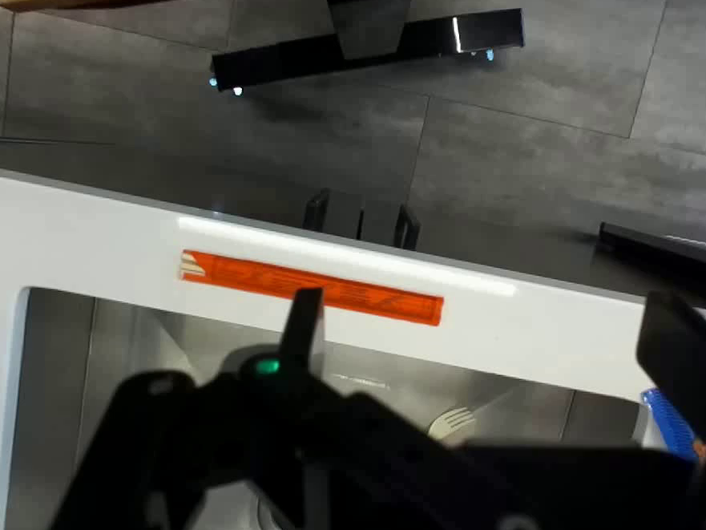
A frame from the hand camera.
more distant of pixel x=423, y=443 / pixel x=470, y=414 - Pixel x=470, y=414.
pixel x=686, y=120 z distance from camera - 4.2 ft.
pixel x=630, y=42 depth - 4.1 ft.
deeper object, pixel x=469, y=141 vs pixel x=530, y=506 - Pixel x=469, y=141.
pixel x=703, y=63 distance to camera - 4.1 ft.
